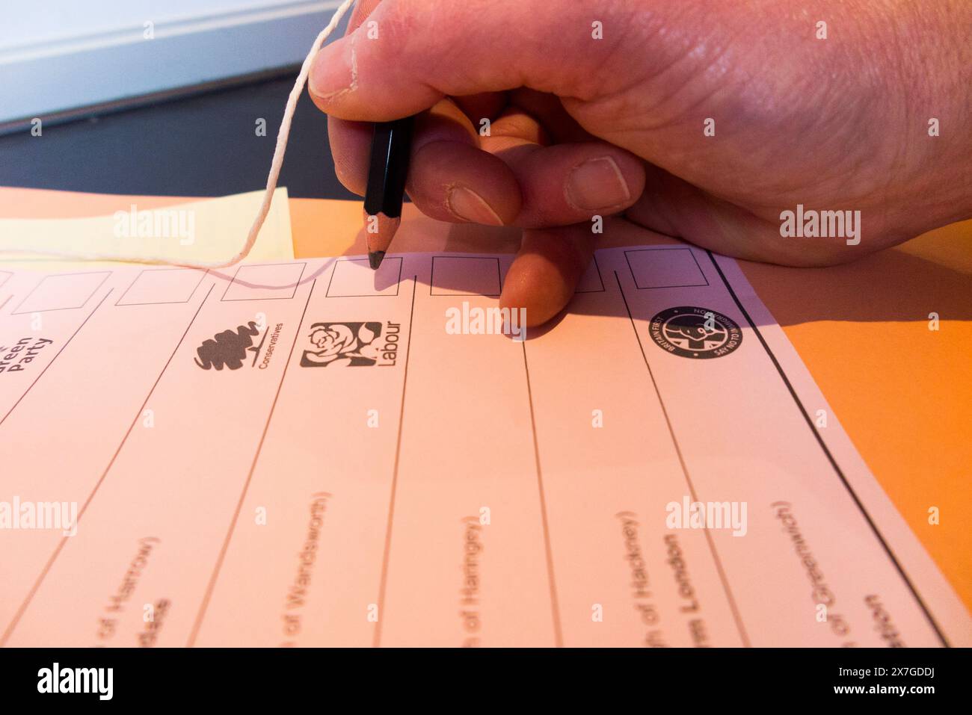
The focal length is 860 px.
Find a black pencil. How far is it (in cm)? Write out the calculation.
Pixel: (386, 184)
Edges: (372, 268), (395, 120)
Apparent span = sqrt((395 - 372)**2 + (268 - 120)**2) = 150 px
Physical span ~ 3.3 cm
Depth = focal length * physical span / apparent span = 860 * 3.3 / 150 = 18.9 cm
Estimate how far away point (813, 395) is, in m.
0.155
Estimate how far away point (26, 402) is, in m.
0.163
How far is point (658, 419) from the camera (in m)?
0.150
